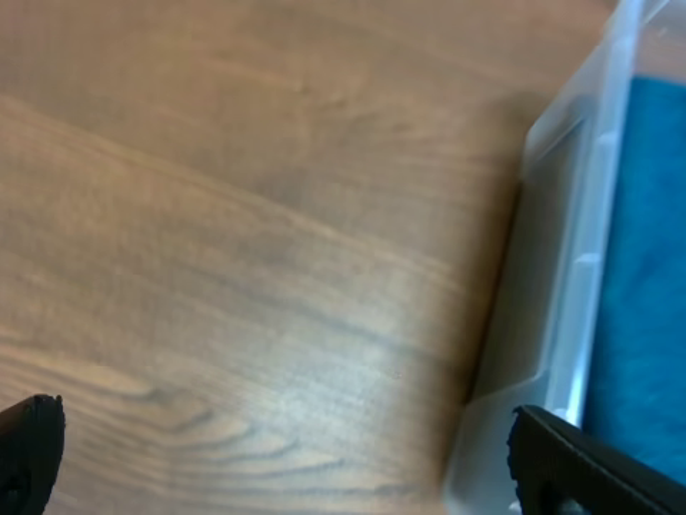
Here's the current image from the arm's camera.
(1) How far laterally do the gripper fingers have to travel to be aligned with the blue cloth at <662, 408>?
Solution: It's 0.18 meters to the right.
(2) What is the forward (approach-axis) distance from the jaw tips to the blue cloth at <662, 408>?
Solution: 0.09 meters forward.
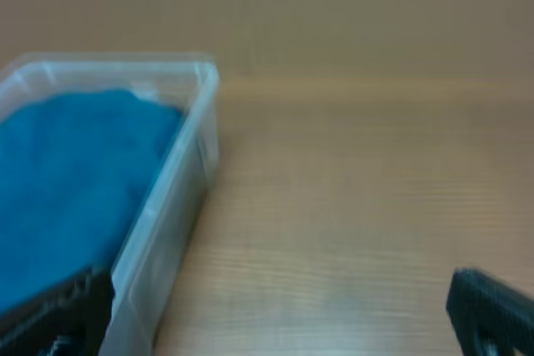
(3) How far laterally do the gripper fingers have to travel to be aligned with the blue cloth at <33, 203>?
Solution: It's 0.23 meters to the left.
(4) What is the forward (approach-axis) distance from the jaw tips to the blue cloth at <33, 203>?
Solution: 0.20 meters forward.
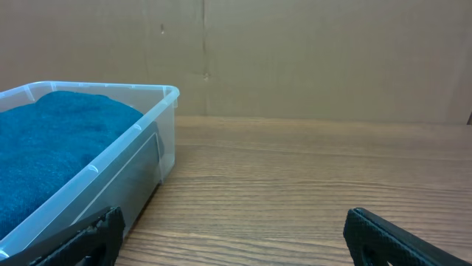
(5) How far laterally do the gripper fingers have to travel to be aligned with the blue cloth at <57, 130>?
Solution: It's 0.22 meters to the left.
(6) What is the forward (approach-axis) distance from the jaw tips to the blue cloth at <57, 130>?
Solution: 0.20 meters forward.
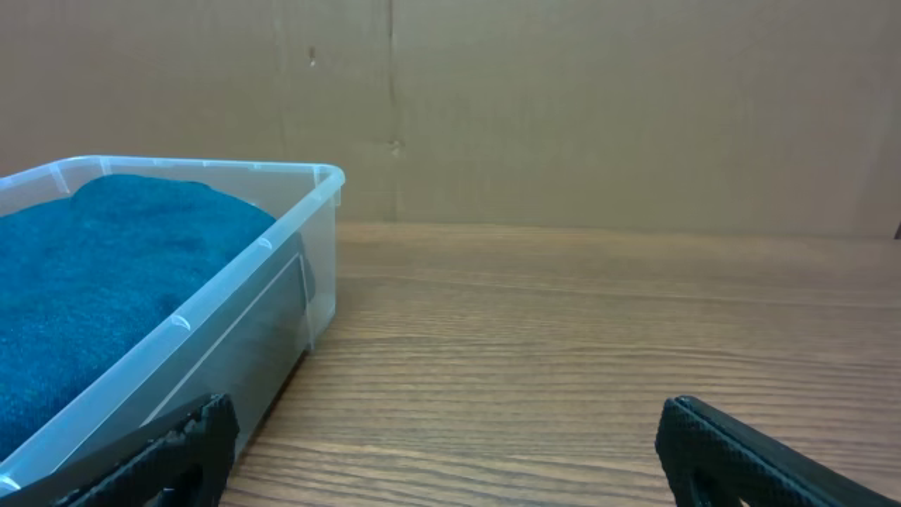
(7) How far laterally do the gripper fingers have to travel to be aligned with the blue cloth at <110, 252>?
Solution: It's 0.22 meters to the left.
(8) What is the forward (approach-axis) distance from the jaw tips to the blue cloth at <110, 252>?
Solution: 0.20 meters forward.
